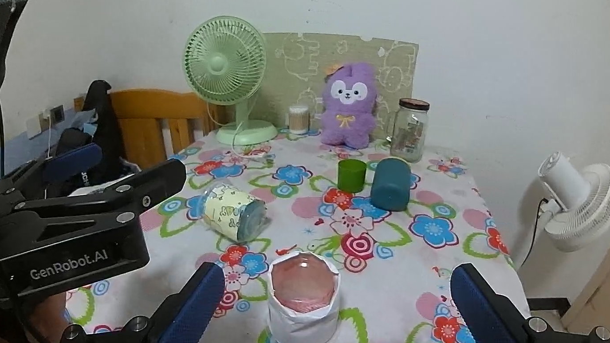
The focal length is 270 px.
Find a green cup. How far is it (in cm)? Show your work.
Position in the image: (352, 170)
Edge pixels: (337, 174), (364, 177)
Span in pixels = sqrt((364 - 337)^2 + (177 - 174)^2) = 27 px
True span ≈ 4.7 cm
Distance from the camera = focal length * true span / span in pixels = 270 * 4.7 / 27 = 47.0 cm
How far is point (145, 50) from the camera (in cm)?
72.6
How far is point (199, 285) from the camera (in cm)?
8.5
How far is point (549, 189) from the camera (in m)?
0.581
